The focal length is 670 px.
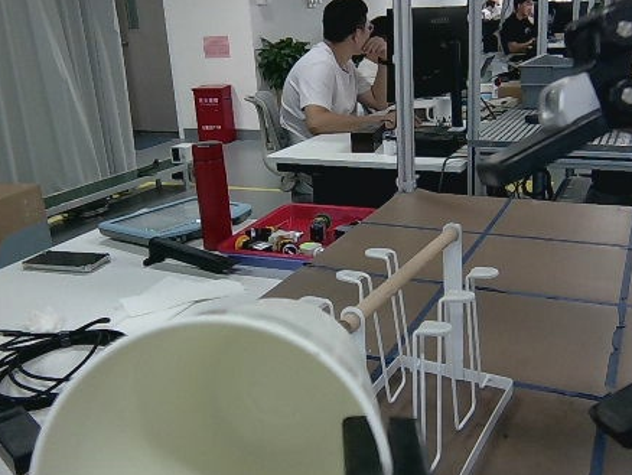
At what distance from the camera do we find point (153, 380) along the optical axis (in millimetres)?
195

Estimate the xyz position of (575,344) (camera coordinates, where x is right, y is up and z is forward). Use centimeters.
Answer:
(30.6, -12.6, 78.5)

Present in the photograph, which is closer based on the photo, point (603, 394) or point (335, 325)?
point (335, 325)

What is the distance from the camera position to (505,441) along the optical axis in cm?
62.3

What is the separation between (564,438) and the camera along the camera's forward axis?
24.45 inches

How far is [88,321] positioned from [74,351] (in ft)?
0.357

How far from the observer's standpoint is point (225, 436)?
0.701ft

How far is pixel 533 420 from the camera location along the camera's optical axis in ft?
2.136

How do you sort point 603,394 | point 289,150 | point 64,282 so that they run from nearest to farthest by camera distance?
point 603,394
point 64,282
point 289,150

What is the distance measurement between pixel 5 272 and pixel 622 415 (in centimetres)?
135.3

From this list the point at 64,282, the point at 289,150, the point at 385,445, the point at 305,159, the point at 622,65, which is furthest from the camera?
the point at 289,150

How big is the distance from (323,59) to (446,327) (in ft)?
7.658

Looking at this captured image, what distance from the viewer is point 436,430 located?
643 millimetres

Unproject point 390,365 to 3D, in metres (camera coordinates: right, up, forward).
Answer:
(0.082, -0.142, 0.740)

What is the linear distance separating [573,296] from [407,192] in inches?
22.66

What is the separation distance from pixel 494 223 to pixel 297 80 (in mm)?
1668

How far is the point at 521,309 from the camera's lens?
877mm

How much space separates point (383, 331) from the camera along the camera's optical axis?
0.836 meters

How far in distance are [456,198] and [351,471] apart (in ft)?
4.228

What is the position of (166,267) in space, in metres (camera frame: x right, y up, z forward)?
(-0.290, -0.059, 1.315)

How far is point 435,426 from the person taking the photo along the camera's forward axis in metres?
0.650

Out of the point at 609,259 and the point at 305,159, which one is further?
the point at 305,159

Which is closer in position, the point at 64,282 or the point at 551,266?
the point at 551,266
